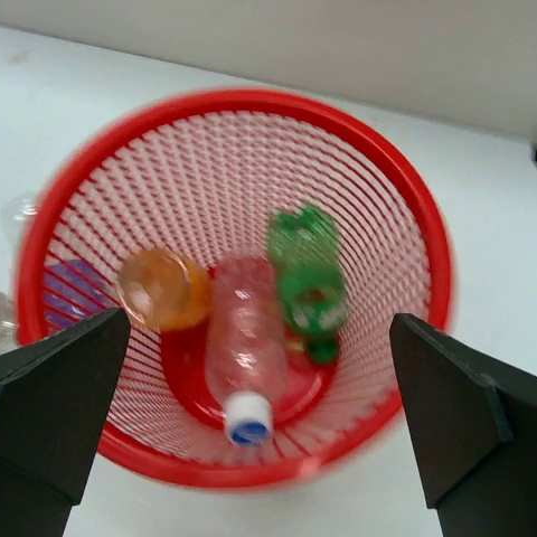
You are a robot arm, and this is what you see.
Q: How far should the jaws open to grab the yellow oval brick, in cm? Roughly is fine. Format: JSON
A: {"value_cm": null}
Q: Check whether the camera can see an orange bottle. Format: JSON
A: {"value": true}
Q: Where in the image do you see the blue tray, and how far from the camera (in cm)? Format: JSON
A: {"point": null, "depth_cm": null}
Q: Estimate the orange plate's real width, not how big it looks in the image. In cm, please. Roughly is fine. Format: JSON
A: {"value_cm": null}
